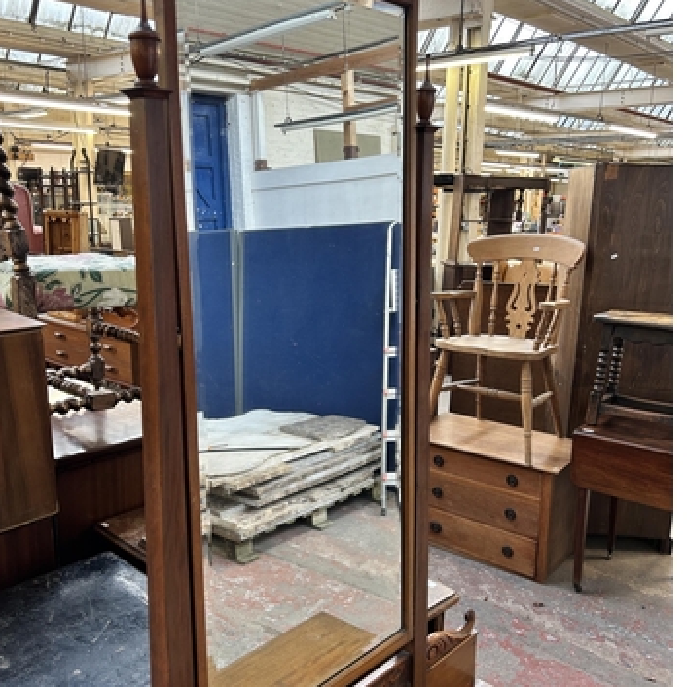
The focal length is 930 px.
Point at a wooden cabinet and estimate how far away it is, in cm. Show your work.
Location: (619, 285)
Endpoints: (619, 164), (623, 534)
Size in the image = √((623 - 619)² + (534 - 164)²) = 370 px
Actual size ≈ 170.0 cm
Depth = focal length × actual size / size in the image = 930 × 170.0 / 370 = 427.3 cm
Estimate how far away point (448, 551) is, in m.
4.474
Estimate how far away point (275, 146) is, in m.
2.097
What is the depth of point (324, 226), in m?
2.190
